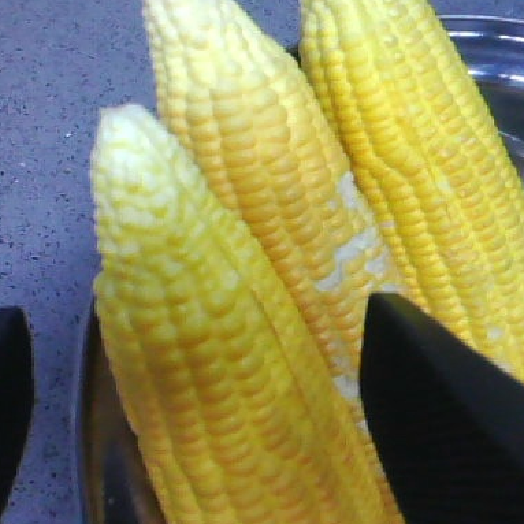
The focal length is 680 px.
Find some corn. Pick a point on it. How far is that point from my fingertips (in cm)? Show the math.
Where the fingertips would meet: at (196, 344), depth: about 12.0 cm
Corn: at (238, 415), depth: about 13.7 cm
Ahead = object depth - fingertip depth = 13.7 - 12.0 = 1.7 cm
Right of the fingertips: about 0.9 cm
Down from the fingertips: about 1.8 cm
Distance = sqrt(ahead^2 + right^2 + down^2) = sqrt(1.7^2 + 0.9^2 + 1.8^2) = 2.6 cm
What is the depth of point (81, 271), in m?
0.318
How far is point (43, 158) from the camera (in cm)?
34.7
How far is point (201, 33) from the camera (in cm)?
15.4
